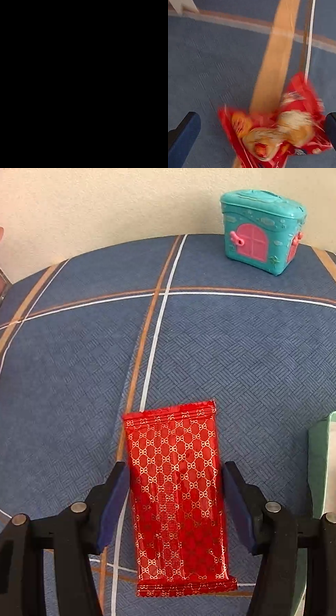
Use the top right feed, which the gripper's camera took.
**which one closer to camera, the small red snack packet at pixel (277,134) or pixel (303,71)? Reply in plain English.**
The small red snack packet at pixel (277,134) and pixel (303,71) differ in depth, and the closer of them is the small red snack packet at pixel (277,134).

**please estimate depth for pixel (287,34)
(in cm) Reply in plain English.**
Seen from the camera, pixel (287,34) lies at a depth of 16.7 cm.

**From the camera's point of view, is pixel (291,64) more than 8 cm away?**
yes

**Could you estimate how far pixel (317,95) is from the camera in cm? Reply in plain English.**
From the viewpoint of this photo, pixel (317,95) is 14.4 cm away.

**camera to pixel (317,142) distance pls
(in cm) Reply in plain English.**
The distance between the camera and pixel (317,142) comes out to 9.2 cm.

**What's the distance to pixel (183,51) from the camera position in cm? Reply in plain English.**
Seen from the camera, pixel (183,51) lies at a depth of 17.1 cm.

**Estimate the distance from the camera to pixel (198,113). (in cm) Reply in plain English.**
The depth of pixel (198,113) is 14.8 cm.

